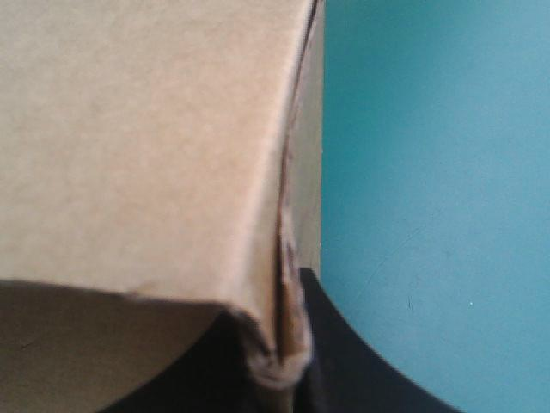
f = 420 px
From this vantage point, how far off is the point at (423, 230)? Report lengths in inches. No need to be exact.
10
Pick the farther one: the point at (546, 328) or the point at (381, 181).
point at (381, 181)
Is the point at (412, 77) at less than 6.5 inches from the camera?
No.
